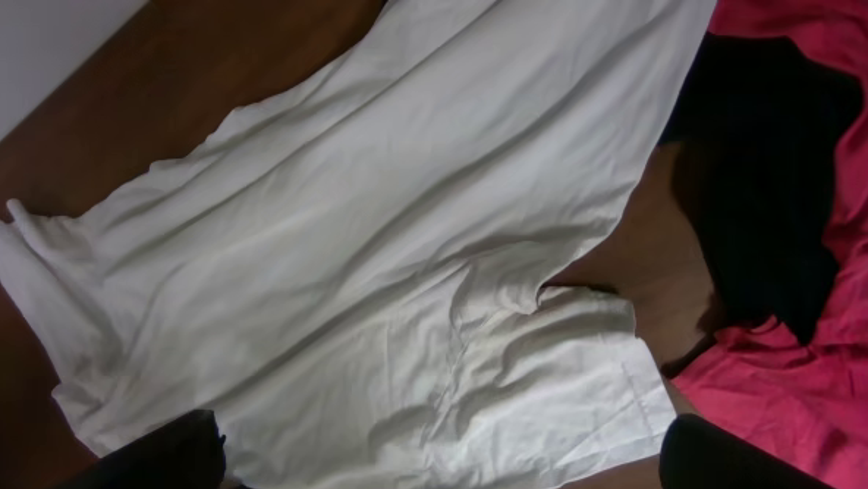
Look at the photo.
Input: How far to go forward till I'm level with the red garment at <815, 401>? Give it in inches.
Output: 6.7 in
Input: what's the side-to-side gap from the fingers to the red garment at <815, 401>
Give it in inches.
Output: 9.5 in to the right
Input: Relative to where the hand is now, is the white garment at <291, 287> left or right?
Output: left
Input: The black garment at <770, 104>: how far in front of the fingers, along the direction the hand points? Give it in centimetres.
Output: 22.9 cm
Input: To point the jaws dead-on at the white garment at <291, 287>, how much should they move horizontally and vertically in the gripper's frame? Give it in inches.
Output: 5.3 in to the left; 4.8 in down
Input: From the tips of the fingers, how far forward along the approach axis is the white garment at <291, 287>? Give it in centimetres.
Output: 29.7 cm
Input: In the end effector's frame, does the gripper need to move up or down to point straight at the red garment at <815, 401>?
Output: down
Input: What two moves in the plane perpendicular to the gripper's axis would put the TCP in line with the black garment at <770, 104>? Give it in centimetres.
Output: 19.8 cm to the right; 4.0 cm up
